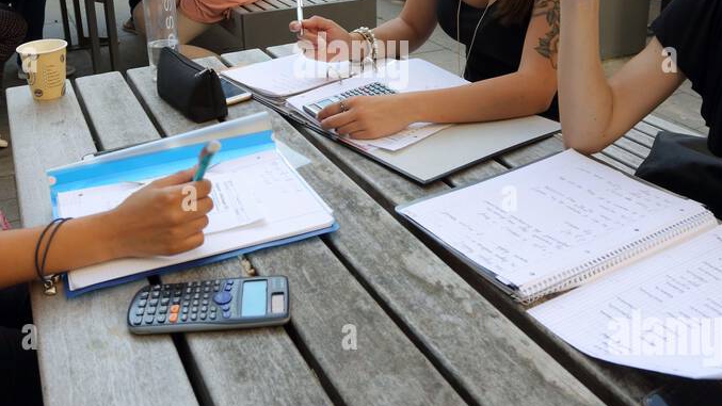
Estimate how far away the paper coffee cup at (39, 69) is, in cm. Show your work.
Edge pixels: (44, 39), (44, 101)
Actual span ≈ 16.8 cm
Apparent span = 101 − 39 = 62 px
Focal length ≈ 780 px
Depth = focal length × actual span ÷ apparent span = 780 × 16.8 ÷ 62 = 211.4 cm
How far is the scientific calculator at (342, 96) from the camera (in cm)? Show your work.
Edge pixels: (303, 111), (388, 86)
Actual span ≈ 22.2 cm
Apparent span = √((388 − 303)² + (111 − 86)²) = 89 px
Depth = focal length × actual span ÷ apparent span = 780 × 22.2 ÷ 89 = 194.6 cm
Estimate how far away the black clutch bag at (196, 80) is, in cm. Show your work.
Edge pixels: (156, 69), (227, 109)
Actual span ≈ 20.2 cm
Apparent span = √((227 − 156)² + (109 − 69)²) = 81 px
Depth = focal length × actual span ÷ apparent span = 780 × 20.2 ÷ 81 = 194.5 cm
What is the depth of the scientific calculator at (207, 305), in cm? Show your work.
Edge pixels: (127, 311), (289, 299)
Actual span ≈ 23.3 cm
Apparent span = √((289 − 127)² + (311 − 299)²) = 162 px
Depth = focal length × actual span ÷ apparent span = 780 × 23.3 ÷ 162 = 112.2 cm
